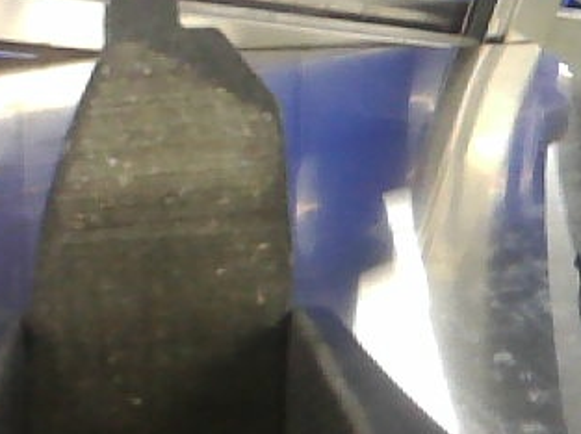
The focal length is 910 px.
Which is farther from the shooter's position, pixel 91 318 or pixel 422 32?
pixel 422 32

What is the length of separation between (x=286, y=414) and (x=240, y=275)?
0.02 metres

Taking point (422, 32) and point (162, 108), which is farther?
point (422, 32)

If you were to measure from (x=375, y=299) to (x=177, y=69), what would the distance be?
0.42 meters

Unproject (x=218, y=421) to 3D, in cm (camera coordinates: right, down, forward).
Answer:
(-0.9, 2.6, 12.1)

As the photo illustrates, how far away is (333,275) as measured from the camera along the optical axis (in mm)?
542

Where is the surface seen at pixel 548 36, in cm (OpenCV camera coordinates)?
(24.1, -17.2, 90.3)

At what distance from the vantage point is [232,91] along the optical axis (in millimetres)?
118

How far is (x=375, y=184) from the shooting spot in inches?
25.00

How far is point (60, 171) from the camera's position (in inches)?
4.46

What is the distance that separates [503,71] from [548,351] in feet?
1.20

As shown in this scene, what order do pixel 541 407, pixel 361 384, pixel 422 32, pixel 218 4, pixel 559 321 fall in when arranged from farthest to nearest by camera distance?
pixel 422 32
pixel 218 4
pixel 559 321
pixel 541 407
pixel 361 384

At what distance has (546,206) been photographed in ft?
2.16

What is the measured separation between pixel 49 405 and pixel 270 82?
0.62 meters

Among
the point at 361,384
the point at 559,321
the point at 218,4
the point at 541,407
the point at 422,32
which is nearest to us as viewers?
the point at 361,384

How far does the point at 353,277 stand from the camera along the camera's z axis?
0.54 metres

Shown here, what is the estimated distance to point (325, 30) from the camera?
81.0 centimetres

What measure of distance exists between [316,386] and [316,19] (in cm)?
74.5

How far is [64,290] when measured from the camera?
0.374 ft

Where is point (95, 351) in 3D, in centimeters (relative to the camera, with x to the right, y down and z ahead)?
(-2.5, 1.7, 11.6)

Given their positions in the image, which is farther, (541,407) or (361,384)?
(541,407)

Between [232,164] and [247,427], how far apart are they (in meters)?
0.03

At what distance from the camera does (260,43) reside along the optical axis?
0.78 meters
